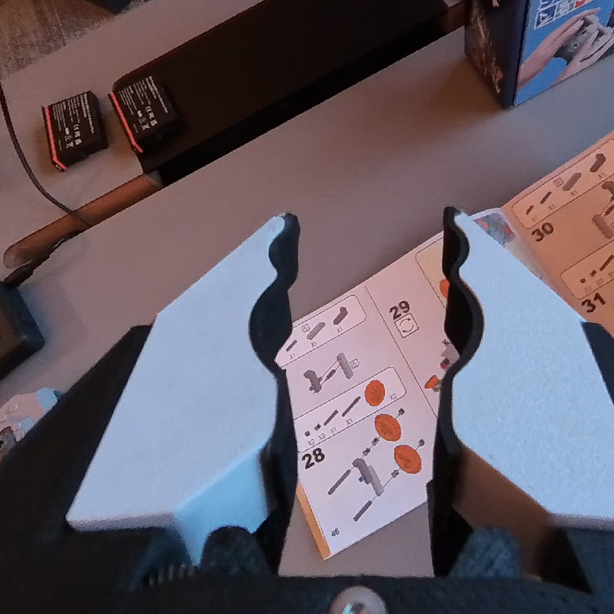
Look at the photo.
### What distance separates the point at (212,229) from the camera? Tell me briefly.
About 0.357 m from the camera.

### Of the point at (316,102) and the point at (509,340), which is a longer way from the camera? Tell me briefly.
Farther: the point at (316,102)

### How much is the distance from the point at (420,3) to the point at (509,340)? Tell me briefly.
The distance is about 0.359 m.

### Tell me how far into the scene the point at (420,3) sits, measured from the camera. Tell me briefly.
Its depth is about 0.354 m.

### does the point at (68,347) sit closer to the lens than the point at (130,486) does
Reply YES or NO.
NO

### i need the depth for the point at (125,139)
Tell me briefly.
The point at (125,139) sits about 0.400 m away.

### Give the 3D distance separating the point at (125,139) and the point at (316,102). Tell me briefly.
Looks like 0.148 m.

